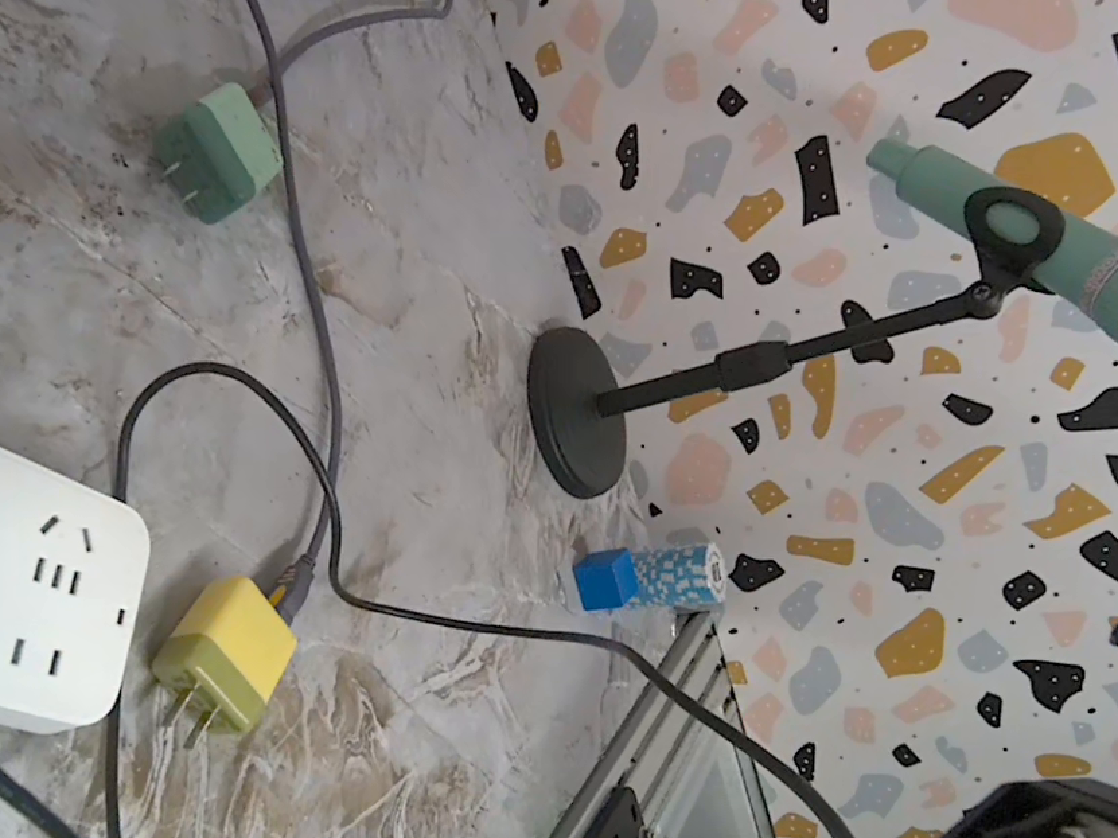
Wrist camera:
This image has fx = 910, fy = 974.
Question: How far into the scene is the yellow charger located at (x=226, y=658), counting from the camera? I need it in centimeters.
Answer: About 34.5 centimeters

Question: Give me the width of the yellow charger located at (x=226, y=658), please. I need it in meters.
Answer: About 0.045 meters

